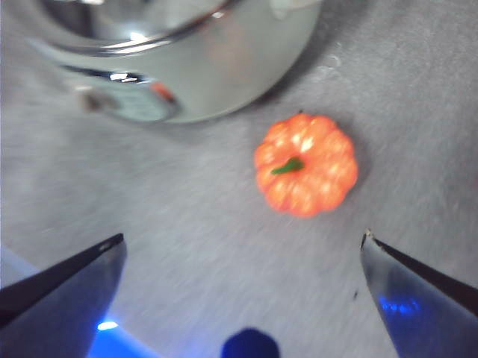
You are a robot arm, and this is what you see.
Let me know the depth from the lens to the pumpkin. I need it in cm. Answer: approximately 25.6cm
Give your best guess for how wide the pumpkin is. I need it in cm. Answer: approximately 8.0cm
